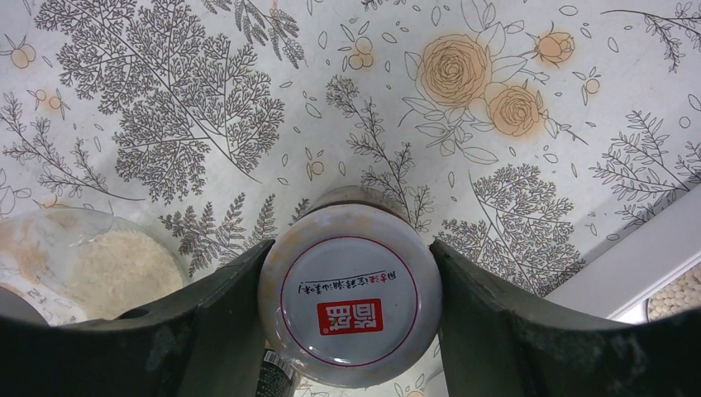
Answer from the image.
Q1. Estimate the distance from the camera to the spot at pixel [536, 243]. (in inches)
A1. 8.1 in

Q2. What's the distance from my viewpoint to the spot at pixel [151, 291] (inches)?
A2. 8.5 in

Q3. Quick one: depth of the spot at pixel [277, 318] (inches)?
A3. 4.6 in

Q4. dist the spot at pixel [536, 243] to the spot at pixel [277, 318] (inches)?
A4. 6.3 in

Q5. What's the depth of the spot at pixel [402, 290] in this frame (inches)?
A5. 4.5 in

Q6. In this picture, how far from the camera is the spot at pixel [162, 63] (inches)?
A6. 7.9 in

